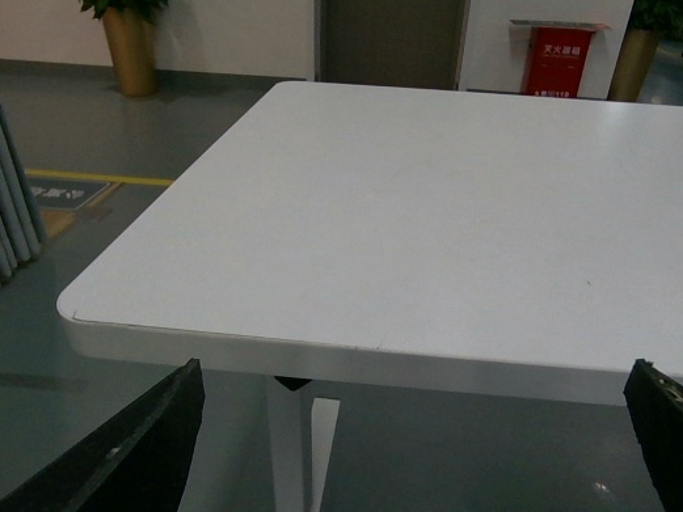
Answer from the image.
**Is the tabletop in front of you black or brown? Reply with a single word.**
White

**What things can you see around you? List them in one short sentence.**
I can see a white table, a red box with white writing, potted plants in gold-coloured planters, a door and a grey floor with a yellow line.

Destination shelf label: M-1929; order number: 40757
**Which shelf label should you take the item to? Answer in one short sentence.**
The item should go to the shelf labelled M-1929.

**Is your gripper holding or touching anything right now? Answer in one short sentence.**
No, my gripper is open and isn't holding or touching anything.

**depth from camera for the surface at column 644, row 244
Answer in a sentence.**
It's 38.5 cm away.

